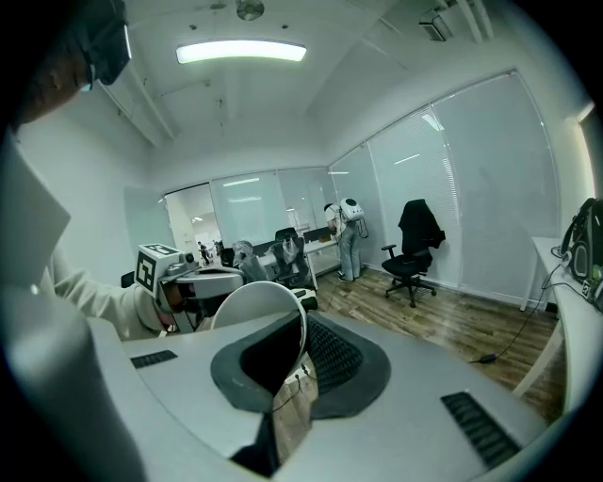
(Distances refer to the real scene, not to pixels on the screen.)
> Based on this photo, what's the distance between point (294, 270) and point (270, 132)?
2.710 m.
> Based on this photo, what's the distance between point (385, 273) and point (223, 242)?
2.945 m.
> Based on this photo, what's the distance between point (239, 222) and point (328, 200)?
1.889 m.
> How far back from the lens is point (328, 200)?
3.030 m.
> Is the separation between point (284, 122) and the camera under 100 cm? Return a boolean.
False
